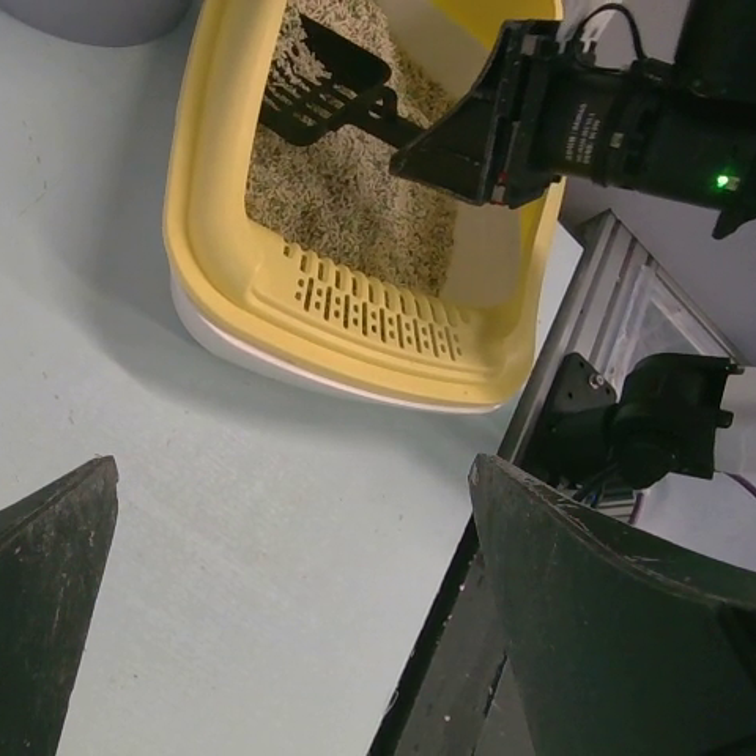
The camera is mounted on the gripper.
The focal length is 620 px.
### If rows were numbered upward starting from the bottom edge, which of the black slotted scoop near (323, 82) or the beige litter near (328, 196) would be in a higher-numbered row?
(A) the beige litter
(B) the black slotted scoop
(B)

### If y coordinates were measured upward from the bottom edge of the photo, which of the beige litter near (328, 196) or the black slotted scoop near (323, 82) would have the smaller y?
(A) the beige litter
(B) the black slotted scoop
(A)

